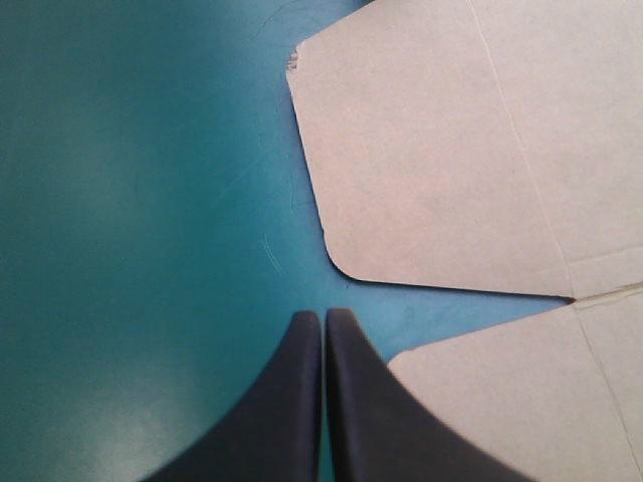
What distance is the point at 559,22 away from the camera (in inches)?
9.93

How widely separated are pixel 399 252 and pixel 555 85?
0.369 feet

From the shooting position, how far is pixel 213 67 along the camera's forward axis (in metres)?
0.26

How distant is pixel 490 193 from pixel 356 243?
2.58 inches

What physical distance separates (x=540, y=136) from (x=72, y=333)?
9.07 inches

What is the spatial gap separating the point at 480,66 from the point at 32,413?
25.8 centimetres

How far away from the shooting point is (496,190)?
22.7cm

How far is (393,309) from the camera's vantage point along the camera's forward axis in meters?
0.21

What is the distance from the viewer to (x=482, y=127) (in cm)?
23.7

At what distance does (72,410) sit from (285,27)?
0.21 meters

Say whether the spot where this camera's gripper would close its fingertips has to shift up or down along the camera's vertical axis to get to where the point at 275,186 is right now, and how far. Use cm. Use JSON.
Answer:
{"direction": "up", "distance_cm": 4.6}

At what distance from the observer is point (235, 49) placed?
0.858 ft

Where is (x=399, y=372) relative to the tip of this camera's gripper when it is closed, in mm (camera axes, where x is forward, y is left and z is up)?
(87, -32, -33)

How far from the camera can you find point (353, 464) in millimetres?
61

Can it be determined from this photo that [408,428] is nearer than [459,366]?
Yes

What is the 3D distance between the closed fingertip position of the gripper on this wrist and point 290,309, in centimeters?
10.0

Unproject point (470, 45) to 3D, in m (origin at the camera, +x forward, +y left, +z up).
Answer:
(0.252, -0.077, 0.086)

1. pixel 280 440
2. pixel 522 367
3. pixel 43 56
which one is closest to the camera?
pixel 280 440

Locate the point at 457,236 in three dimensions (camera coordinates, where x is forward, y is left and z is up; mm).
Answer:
(222, -62, -9)

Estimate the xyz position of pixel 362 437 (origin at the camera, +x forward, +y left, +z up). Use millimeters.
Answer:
(68, -6, -30)

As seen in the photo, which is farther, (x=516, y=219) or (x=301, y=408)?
(x=516, y=219)

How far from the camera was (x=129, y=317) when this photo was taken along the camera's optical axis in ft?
0.73

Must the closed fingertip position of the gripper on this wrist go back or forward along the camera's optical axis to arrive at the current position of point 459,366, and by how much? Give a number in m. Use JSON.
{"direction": "forward", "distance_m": 0.086}

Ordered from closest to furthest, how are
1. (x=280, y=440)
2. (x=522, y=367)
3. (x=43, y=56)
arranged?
(x=280, y=440)
(x=522, y=367)
(x=43, y=56)

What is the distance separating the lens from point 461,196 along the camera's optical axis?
0.747ft

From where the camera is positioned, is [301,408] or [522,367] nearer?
[301,408]

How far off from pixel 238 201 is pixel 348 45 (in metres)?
0.10
